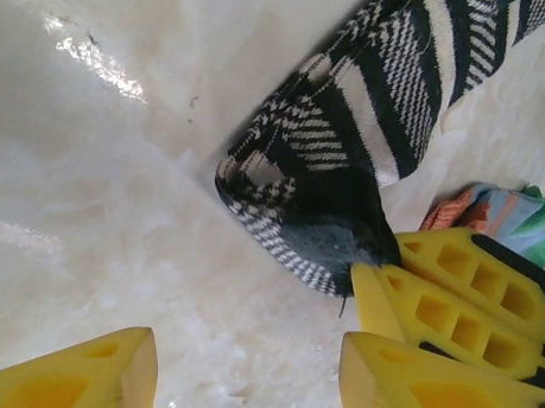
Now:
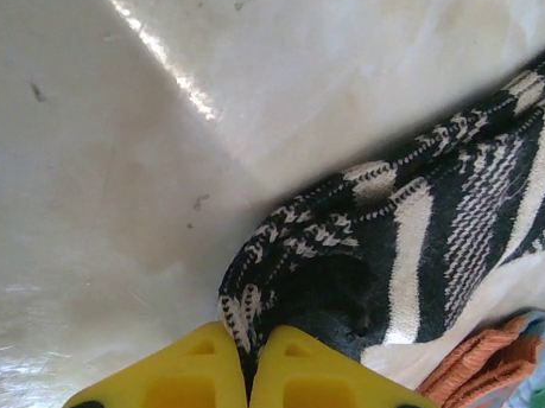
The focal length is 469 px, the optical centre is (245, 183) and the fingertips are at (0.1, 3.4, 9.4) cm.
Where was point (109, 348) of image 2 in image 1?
[157, 222]
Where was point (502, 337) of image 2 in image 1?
[454, 205]
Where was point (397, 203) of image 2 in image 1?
[334, 76]
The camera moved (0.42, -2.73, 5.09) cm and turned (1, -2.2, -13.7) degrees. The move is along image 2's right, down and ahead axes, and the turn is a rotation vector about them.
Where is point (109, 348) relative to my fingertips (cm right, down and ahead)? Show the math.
Same point in image 1: (157, 222)
Lens distortion: small
Without the rotation = (157, 222) rotated by (-1, 2.2, 13.7) degrees = (168, 210)
Shift in y = 210 - 348 = -138 px
Pixels from centre = 210 - 183 = 27 px
Depth = (focal length × move down - pixels from centre × move ahead) / shift = (469 × (-2.73) - 27 × 5.09) / (-138) = (-1280.37 - 137.43) / (-138) = -1417.8 / (-138) = 10.3 cm
Right of the camera = (x - centre x) × depth / focal length = (109 - 245) × 10.3 / 469 = -3.0 cm
Down from the camera = (y - centre y) × depth / focal length = (348 - 183) × 10.3 / 469 = 3.6 cm
Offset = (right, down, depth) - fingertips = (-3.0, 3.6, 10.3) - (0.1, 3.4, 9.4) = (-3.1, 0.2, 0.9) cm
Would the fingertips close on that exact spot? maybe
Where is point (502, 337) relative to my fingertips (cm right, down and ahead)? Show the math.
Same point in image 1: (454, 205)
Lens distortion: small
Without the rotation = (454, 205) rotated by (-1, 2.2, 13.7) degrees = (464, 266)
Shift in y = 266 - 337 = -71 px
Pixels from centre = 266 - 183 = 83 px
Depth = (focal length × move down - pixels from centre × move ahead) / shift = (469 × (-2.73) - 83 × 5.09) / (-71) = (-1280.37 - 422.47) / (-71) = -1702.84 / (-71) = 24.0 cm
Right of the camera ≈ 13.4 cm
Down from the camera ≈ 8.0 cm
Offset = (right, down, depth) - fingertips = (13.4, 8.0, 24.0) - (0.1, 3.4, 9.4) = (13.3, 4.6, 14.6) cm
Would the fingertips close on that exact spot? no
